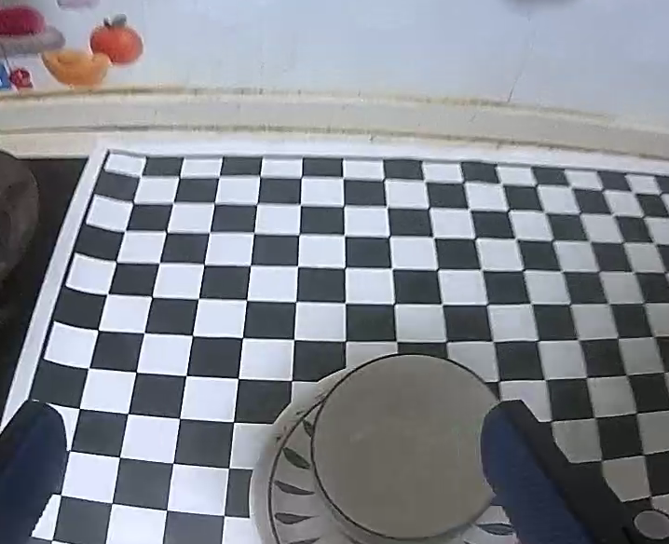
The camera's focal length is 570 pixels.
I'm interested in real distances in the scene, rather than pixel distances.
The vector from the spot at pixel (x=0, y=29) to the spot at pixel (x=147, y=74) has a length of 20.2cm.
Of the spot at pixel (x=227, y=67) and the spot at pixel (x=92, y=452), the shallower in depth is the spot at pixel (x=92, y=452).
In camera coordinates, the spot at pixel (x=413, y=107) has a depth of 64.2cm.
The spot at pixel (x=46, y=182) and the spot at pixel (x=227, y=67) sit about 25.2cm from each other.
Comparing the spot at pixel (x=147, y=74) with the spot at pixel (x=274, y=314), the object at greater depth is the spot at pixel (x=147, y=74).
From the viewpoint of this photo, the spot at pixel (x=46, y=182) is 58.8cm away.
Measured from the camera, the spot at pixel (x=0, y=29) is 55.8cm away.
